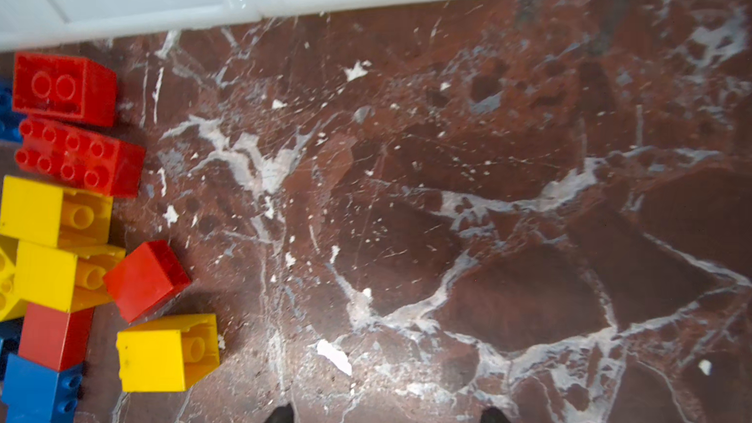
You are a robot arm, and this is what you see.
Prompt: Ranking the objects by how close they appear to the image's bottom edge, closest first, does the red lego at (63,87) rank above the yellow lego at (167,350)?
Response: no

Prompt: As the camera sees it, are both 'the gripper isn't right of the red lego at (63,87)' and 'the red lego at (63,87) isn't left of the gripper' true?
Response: no

